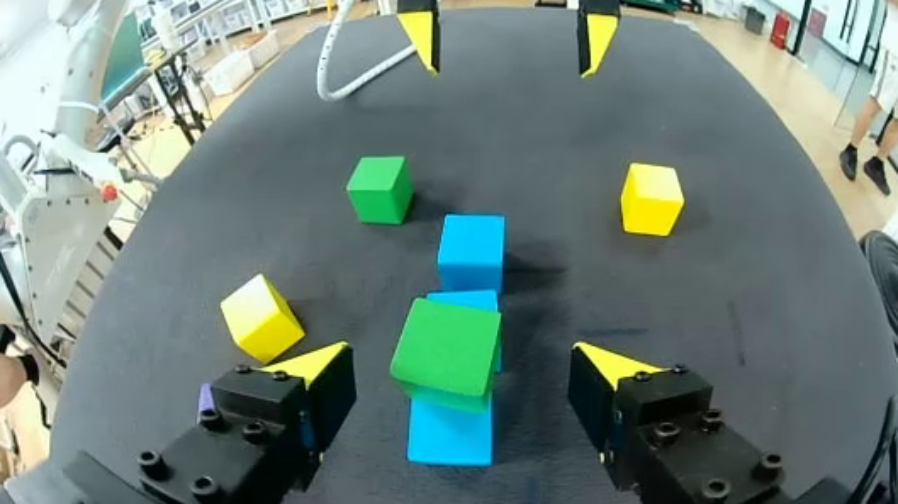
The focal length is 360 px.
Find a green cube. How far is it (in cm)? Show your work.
Location: (379, 187)
Endpoints: (380, 156), (380, 223)
Apparent size = 223 − 156 = 67 px
Real size ≈ 4.1 cm
Depth = focal length × real size / apparent size = 360 × 4.1 / 67 = 22.0 cm
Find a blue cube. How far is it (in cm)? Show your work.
Location: (472, 238)
Endpoints: (438, 252), (503, 254)
Apparent size = √((503 − 438)² + (254 − 252)²) = 65 px
Real size ≈ 3.0 cm
Depth = focal length × real size / apparent size = 360 × 3.0 / 65 = 16.6 cm
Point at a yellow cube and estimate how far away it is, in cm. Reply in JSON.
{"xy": [654, 199], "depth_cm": 18.4}
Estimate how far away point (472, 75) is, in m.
0.345
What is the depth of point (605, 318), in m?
0.168
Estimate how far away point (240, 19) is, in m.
3.466
